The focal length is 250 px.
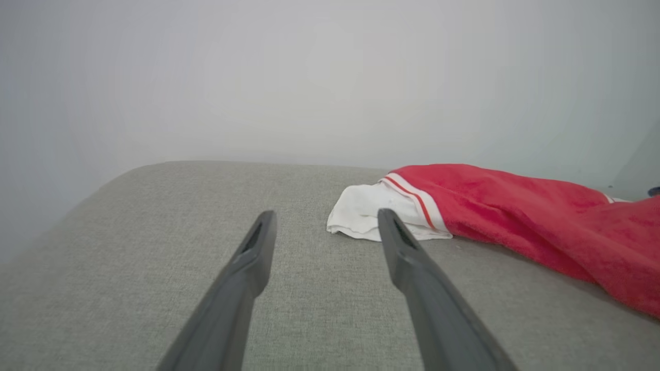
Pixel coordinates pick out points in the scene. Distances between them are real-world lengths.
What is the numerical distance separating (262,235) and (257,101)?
0.433 metres

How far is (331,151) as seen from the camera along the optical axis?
0.526 meters

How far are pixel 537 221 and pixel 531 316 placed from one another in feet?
0.253

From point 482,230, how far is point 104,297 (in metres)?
0.321

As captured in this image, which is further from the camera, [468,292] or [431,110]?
[431,110]

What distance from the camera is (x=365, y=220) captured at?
0.849 feet

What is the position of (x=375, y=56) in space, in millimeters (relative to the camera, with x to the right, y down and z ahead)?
(79, -208, 429)

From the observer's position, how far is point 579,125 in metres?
0.499

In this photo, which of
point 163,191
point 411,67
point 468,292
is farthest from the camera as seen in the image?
point 411,67

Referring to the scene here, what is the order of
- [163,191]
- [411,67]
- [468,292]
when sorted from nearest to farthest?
[468,292] < [163,191] < [411,67]

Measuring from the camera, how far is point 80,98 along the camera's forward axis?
47.3cm

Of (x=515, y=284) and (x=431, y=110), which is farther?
(x=431, y=110)

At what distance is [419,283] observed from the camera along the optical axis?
0.238 feet

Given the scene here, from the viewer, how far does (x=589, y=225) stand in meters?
0.230

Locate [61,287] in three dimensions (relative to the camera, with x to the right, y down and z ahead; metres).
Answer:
(-0.224, 0.091, 0.202)

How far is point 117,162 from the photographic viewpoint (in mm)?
550

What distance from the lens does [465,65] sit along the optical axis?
43.7 centimetres

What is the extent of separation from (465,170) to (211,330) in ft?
0.958

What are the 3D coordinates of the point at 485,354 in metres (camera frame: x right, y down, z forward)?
(0.033, 0.037, 0.052)

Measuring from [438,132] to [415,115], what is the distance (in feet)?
0.201

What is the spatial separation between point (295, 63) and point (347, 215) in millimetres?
306

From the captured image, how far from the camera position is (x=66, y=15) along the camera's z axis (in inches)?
15.62

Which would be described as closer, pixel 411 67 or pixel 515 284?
pixel 515 284
